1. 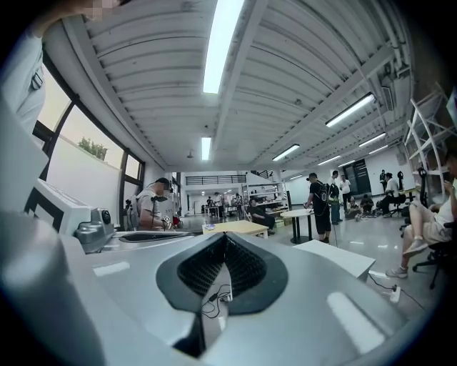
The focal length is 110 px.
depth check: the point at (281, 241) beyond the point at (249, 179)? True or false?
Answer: False
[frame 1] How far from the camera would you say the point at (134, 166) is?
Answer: 2.31 metres
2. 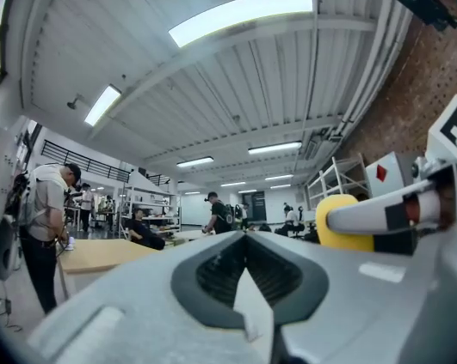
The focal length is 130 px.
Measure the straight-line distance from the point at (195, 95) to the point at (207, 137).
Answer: 1.14 metres
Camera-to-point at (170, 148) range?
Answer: 3.11 metres
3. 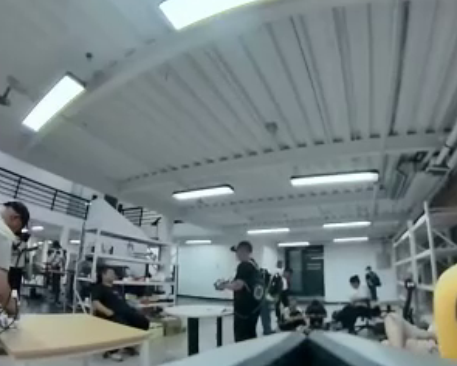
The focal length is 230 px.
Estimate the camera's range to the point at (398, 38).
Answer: 1.24 metres
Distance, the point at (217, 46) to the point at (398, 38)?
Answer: 1.28 metres
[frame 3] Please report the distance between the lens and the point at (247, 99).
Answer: 2.16 metres
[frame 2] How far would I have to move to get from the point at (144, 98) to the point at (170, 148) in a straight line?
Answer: 1.67 metres
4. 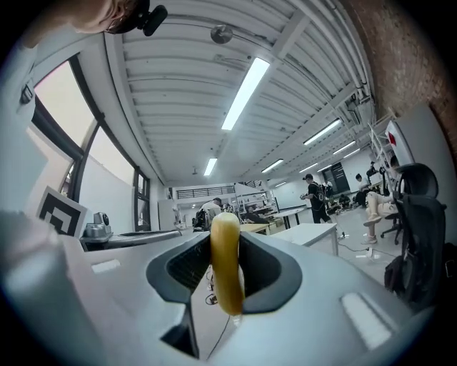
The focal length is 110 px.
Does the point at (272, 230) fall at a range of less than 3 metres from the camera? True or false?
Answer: False
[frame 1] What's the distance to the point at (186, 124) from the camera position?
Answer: 1.87 metres
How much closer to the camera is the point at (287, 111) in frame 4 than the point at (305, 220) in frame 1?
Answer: 1.53 metres
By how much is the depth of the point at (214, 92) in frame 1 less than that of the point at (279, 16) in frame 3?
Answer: 0.19 metres
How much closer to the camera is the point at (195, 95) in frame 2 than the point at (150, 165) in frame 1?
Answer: 1.12 metres
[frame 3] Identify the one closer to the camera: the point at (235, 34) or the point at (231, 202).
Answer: The point at (235, 34)
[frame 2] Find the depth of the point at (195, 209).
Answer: 4.79 metres
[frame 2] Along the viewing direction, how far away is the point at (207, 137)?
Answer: 2.69 metres
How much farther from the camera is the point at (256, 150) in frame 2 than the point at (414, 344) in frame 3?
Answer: 1.47 metres
